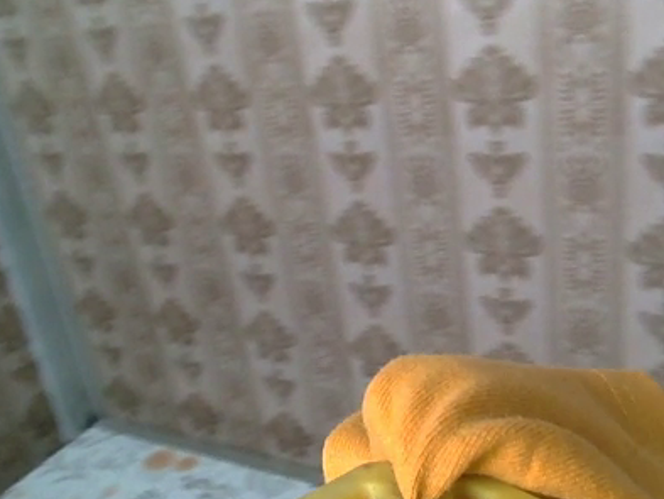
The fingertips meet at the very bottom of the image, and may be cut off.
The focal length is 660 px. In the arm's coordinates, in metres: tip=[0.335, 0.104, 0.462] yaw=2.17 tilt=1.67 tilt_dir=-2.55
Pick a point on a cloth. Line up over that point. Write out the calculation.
Cloth: at (495, 428)
Spot straight below the gripper: (410, 498)
Error right in the picture ~ 0.012 m
Error up in the picture ~ -0.005 m (measured in the arm's xy plane; from this camera angle, the point appears above the landing spot)
Picture right, in the arm's axes = (cos(yaw), sin(yaw)) = (cos(2.17), sin(2.17)) = (-0.564, 0.826)
Picture up, in the arm's axes = (-sin(yaw), cos(yaw)) = (-0.826, -0.564)
Move = error right * picture right + error up * picture up = 0.012 * (-0.564, 0.826) + (-0.005) * (-0.826, -0.564) = (-0.003, 0.013) m
Goal = tip + move = (0.335, 0.104) + (-0.003, 0.013) = (0.332, 0.117) m
Length of the move = sqrt((-0.003)**2 + 0.013**2) = 0.013 m
Lined up already (within 0.02 m)? 0.013 < 0.02, so yes
